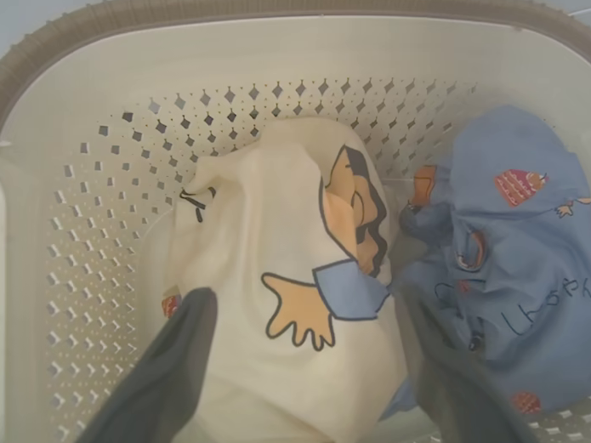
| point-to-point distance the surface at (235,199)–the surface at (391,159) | 12.3cm. |
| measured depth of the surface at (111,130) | 20.9cm. |
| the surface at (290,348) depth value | 18.3cm. |
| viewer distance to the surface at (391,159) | 28.1cm. |
